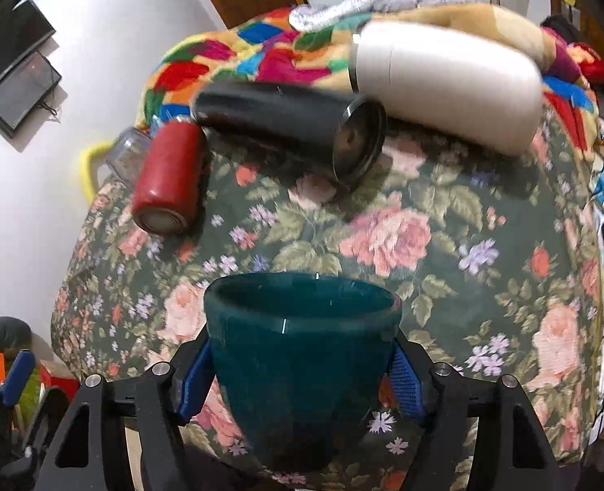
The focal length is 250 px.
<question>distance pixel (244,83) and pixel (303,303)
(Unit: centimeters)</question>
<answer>Measured in 3D, the distance from pixel (244,83) to pixel (303,303) is 17.9 centimeters.</answer>
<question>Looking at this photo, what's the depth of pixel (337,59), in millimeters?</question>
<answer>The distance from the camera to pixel (337,59) is 412 millimeters.</answer>
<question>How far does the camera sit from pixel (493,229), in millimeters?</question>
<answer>Along the camera's viewing axis, pixel (493,229) is 123 millimeters out.</answer>
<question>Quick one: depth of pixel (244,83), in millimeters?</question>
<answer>The distance from the camera to pixel (244,83) is 175 millimeters.</answer>
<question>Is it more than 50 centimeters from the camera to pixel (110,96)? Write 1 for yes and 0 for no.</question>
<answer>1</answer>
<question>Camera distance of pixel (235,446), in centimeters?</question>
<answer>The depth of pixel (235,446) is 12.1 centimeters.</answer>
